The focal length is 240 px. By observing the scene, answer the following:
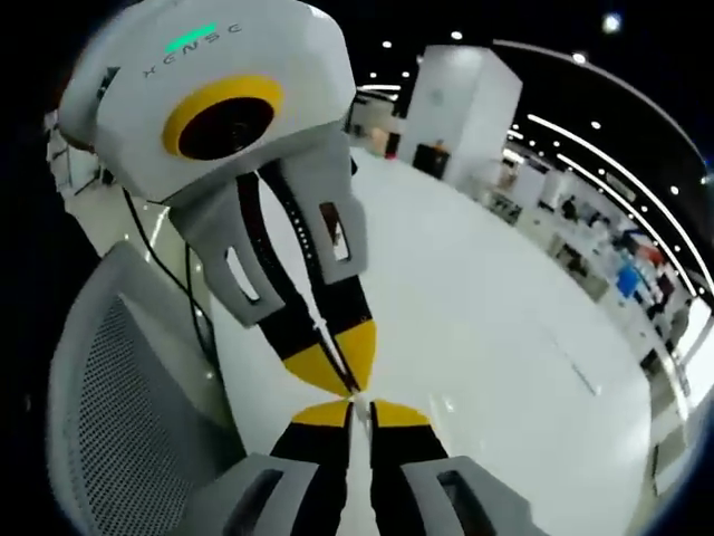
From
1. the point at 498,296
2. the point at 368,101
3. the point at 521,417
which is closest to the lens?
the point at 521,417

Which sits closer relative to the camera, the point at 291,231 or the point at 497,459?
the point at 497,459

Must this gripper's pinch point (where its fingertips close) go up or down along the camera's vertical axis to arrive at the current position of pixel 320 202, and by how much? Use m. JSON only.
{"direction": "up", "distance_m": 0.089}

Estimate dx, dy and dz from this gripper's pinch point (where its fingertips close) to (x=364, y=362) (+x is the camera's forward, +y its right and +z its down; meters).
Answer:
(-0.010, -0.008, -0.016)

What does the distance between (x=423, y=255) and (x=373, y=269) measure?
14.9 cm

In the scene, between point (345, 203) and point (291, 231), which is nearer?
point (345, 203)

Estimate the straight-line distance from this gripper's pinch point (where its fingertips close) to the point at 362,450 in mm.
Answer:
128

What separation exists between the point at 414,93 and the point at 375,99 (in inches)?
103.00

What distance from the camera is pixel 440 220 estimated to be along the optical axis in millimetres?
704

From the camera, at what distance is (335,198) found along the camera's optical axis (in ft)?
0.30

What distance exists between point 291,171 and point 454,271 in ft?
1.53

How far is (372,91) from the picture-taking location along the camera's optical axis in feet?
13.21

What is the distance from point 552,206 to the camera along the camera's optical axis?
2567mm

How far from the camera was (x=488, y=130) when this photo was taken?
1.91m

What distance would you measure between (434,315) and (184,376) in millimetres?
363

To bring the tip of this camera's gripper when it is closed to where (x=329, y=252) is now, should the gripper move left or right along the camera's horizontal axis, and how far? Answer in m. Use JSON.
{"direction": "left", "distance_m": 0.023}

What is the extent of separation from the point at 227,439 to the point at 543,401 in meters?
0.45

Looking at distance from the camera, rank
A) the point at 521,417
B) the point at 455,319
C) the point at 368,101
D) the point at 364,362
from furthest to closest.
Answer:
1. the point at 368,101
2. the point at 455,319
3. the point at 521,417
4. the point at 364,362

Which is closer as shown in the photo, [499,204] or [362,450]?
[362,450]

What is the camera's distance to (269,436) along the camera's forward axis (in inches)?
7.29

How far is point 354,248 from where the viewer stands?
10.0cm

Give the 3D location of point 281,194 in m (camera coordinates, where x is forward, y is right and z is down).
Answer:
(0.091, -0.032, -0.038)

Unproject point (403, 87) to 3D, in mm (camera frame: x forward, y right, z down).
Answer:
(2301, 607, -2652)

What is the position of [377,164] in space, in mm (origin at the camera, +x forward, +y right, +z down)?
(1165, 107, -657)

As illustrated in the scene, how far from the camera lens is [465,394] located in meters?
0.26

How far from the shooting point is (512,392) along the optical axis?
0.901 ft

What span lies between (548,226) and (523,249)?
4.405 feet
